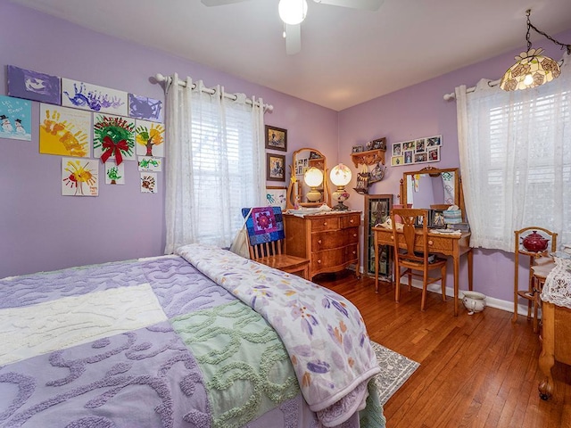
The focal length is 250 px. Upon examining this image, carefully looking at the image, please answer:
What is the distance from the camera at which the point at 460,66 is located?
2715 millimetres

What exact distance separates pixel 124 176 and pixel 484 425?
118 inches

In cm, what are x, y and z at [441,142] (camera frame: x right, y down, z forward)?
(182, -84, 294)

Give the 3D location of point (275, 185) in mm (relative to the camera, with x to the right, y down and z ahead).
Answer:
(-136, -384, 3326)

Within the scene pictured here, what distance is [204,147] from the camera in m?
2.62

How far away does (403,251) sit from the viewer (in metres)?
3.25

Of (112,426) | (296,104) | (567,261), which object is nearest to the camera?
(112,426)

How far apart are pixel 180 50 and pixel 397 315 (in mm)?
3306

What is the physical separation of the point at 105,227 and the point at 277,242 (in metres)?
1.76

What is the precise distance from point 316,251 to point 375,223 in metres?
1.10

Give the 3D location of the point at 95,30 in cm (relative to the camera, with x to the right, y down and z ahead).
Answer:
(-159, -154, 211)

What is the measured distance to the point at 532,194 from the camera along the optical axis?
91.6 inches

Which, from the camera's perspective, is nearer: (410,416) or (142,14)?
(410,416)

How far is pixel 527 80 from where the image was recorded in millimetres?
1906

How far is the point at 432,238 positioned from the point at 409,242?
213 mm

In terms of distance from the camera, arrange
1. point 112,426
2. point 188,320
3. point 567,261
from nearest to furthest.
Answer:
point 112,426
point 188,320
point 567,261

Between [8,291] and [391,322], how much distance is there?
266 cm

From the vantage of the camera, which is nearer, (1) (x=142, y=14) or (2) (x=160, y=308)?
(2) (x=160, y=308)

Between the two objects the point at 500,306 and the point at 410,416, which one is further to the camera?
the point at 500,306

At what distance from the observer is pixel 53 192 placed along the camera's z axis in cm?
197

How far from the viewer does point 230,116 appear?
111 inches

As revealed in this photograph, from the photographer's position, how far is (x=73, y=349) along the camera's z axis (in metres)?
0.74

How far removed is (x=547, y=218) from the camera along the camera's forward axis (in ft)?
7.46
